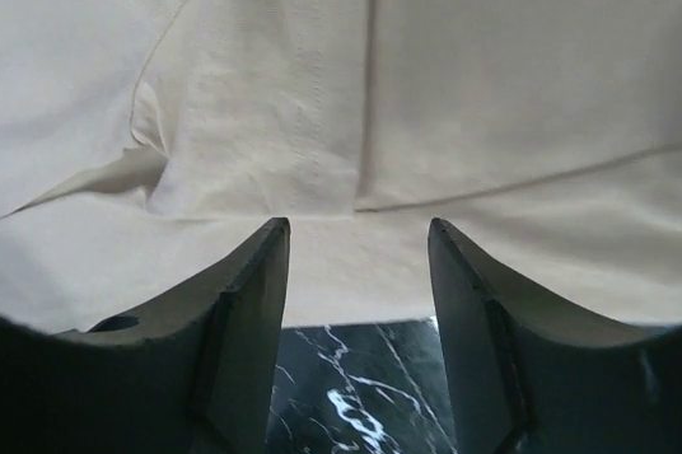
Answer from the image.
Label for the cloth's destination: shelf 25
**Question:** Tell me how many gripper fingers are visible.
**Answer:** Two gripper fingers are visible.

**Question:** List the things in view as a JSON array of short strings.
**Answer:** ["cream cloth", "dark marbled surface", "two black gripper fingers"]

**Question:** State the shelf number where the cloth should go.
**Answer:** The cloth should go on shelf 25.

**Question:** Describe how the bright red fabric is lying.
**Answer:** The fabric is not bright red but cream, and it lies with folds and creases in it.

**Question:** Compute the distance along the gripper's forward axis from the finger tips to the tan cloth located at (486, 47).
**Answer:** 3.9 cm.

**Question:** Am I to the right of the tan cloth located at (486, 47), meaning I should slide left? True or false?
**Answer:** False.

